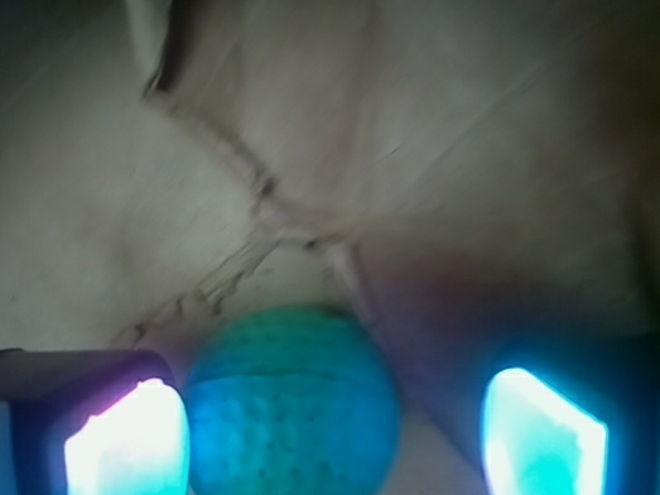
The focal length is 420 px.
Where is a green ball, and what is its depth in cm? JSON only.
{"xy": [293, 402], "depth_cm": 6.3}
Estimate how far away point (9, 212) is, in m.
0.09
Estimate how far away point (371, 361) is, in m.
0.07
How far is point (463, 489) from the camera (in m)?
0.09
